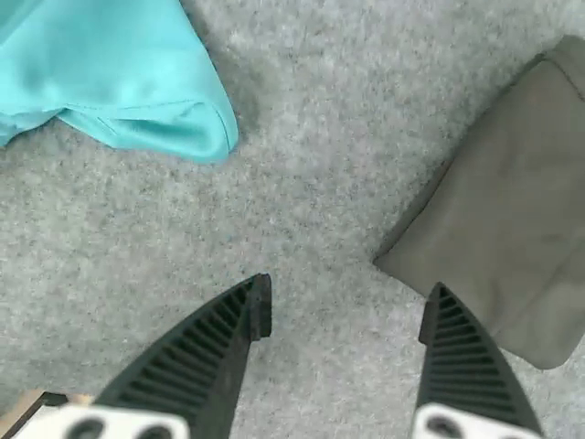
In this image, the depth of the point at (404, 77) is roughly 25.7 cm.
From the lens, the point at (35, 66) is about 20.3 cm away.
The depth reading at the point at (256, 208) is 26.1 cm.
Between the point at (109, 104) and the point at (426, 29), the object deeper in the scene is the point at (426, 29).
